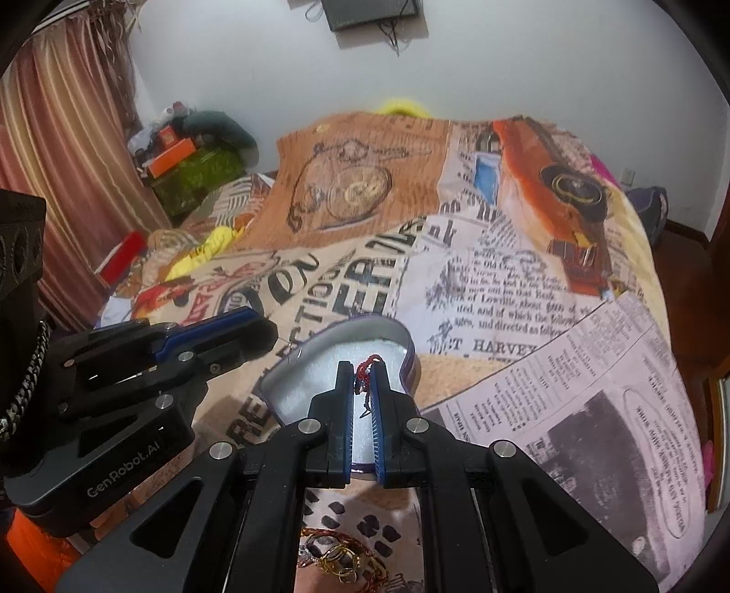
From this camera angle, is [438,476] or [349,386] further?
[349,386]

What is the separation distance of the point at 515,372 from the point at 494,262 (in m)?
0.10

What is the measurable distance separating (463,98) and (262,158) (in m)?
1.19

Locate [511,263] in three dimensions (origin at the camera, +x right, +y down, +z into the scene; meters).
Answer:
(0.136, -0.033, 0.218)

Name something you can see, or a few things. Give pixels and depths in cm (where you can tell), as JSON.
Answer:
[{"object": "heart-shaped tin", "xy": [402, 340], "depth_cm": 16.9}, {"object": "red thread bracelet", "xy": [365, 367]}]

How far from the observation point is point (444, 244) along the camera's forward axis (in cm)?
29.2

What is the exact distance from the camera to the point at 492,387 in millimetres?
159

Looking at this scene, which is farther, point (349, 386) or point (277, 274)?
point (277, 274)

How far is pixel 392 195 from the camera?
43.4cm

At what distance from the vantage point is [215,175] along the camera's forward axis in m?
1.33

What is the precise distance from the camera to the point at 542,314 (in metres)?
0.18

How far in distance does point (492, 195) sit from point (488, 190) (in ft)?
0.04

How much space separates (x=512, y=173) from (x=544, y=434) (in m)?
0.48

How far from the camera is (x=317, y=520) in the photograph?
124mm

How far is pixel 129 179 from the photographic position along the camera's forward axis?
1187 mm

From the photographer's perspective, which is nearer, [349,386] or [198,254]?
[349,386]

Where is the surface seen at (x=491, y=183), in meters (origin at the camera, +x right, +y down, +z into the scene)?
(0.233, -0.204, 0.413)

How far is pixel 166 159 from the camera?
1.07 metres
